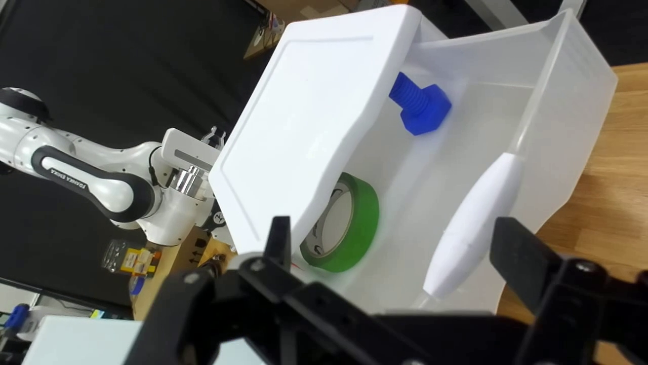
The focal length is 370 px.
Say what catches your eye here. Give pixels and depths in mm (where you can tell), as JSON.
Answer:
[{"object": "blue bolt", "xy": [425, 108], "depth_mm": 339}, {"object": "green tape roll", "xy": [362, 223], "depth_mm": 355}, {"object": "open top drawer", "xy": [562, 107]}]

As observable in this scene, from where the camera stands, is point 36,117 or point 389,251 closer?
point 389,251

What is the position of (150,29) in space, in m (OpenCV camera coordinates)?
(-0.896, -0.801, 1.924)

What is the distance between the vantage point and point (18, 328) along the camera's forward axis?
4.060 meters

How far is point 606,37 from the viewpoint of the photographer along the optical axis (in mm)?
1322

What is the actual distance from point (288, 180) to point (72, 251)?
1.961m

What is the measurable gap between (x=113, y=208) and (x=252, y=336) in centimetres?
76.1

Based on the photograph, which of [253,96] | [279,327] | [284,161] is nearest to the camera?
[279,327]

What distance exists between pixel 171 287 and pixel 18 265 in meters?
2.201

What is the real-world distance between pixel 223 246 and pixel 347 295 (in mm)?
1065

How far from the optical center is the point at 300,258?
398 mm

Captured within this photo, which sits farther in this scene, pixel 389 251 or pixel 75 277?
pixel 75 277

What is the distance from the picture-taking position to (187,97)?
206.4 centimetres

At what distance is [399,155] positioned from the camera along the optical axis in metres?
0.377

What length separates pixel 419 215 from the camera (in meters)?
0.335

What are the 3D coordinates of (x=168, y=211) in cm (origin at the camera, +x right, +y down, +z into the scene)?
(-35.5, 6.1, 84.8)

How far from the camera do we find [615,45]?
128.3 centimetres

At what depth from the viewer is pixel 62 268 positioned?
1.855 m
